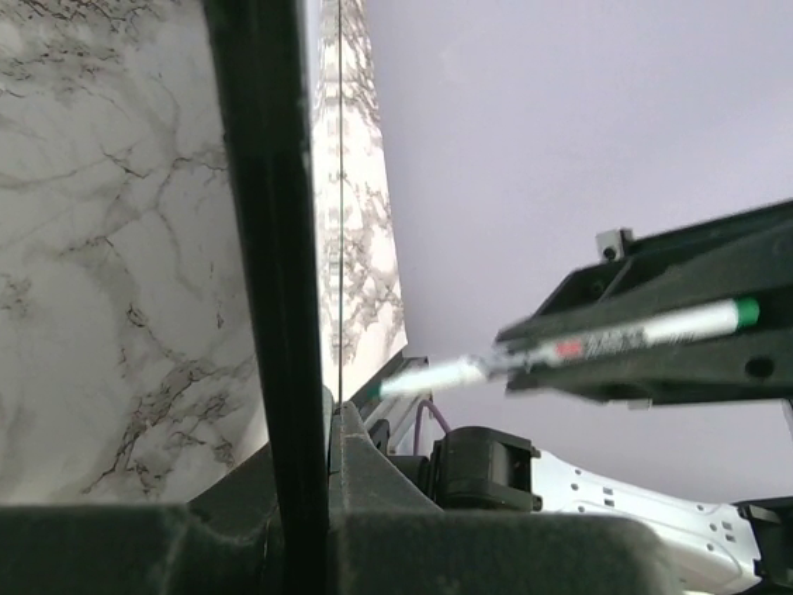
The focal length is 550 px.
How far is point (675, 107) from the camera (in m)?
0.597
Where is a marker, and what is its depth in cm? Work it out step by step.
Position in the image: (714, 320)
Endpoints: (380, 387), (759, 311)
Size in the image = √((759 - 380)² + (387 - 311)²) = 387 px
Physical size ≈ 13.0 cm
Distance from the camera = focal length × physical size / size in the image = 550 × 13.0 / 387 = 18.5 cm
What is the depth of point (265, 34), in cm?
4.3
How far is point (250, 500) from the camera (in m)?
0.082
